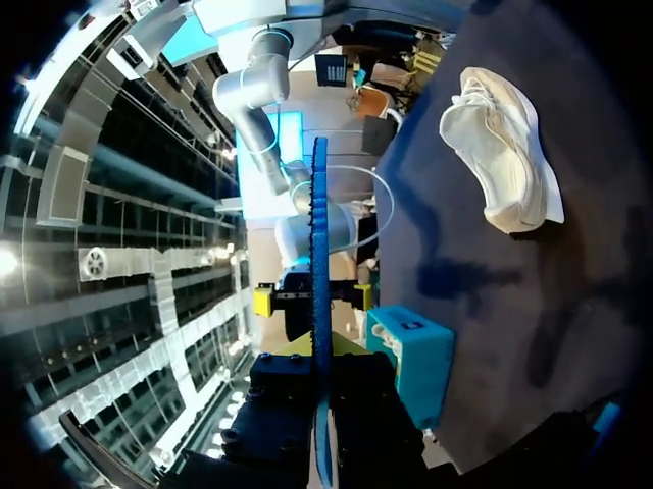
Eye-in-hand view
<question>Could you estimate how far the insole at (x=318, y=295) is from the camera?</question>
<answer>Approximately 8.4 cm.</answer>
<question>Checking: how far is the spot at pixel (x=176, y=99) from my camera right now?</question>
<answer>Approximately 342.3 cm.</answer>
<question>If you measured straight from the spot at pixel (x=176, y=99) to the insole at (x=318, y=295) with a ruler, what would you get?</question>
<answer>Approximately 627.7 cm.</answer>
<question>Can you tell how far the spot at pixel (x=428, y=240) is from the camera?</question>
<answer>Approximately 55.5 cm.</answer>
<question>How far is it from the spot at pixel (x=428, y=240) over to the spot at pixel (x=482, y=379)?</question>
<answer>Approximately 39.3 cm.</answer>
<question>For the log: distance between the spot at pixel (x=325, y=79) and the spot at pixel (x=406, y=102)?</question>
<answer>Approximately 103.4 cm.</answer>
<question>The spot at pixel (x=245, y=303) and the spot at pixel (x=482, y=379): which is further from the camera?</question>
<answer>The spot at pixel (x=245, y=303).</answer>
